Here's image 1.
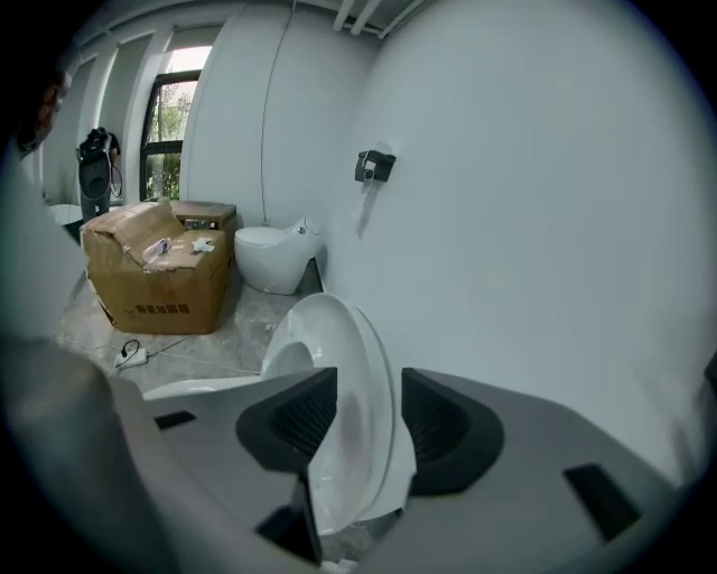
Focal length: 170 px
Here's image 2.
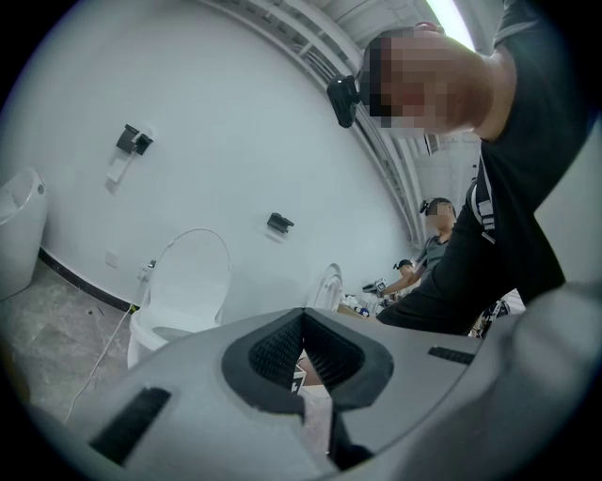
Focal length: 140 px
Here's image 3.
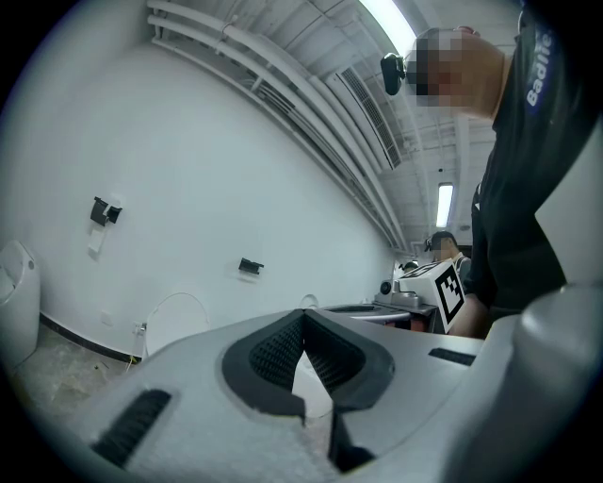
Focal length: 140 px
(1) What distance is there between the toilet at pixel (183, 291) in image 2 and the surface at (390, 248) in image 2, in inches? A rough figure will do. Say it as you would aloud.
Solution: One hundred twenty-two inches
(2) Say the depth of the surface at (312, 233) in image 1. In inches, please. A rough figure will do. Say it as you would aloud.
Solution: Forty-five inches
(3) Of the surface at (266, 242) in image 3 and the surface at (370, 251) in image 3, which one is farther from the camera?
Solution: The surface at (370, 251) in image 3
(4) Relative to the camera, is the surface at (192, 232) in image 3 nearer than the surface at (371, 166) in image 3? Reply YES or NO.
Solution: YES
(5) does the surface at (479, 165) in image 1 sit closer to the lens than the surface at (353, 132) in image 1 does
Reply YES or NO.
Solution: YES
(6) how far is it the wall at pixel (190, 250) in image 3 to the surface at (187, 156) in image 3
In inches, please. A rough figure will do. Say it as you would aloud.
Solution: Twenty-seven inches
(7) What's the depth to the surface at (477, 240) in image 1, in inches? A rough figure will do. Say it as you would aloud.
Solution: Twelve inches
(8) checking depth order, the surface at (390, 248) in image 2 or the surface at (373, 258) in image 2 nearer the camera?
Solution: The surface at (373, 258) in image 2
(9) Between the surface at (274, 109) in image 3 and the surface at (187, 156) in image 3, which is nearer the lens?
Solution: The surface at (187, 156) in image 3
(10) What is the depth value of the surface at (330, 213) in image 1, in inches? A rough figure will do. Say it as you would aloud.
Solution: Fifty-five inches
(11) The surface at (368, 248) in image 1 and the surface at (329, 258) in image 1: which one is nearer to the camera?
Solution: The surface at (368, 248) in image 1
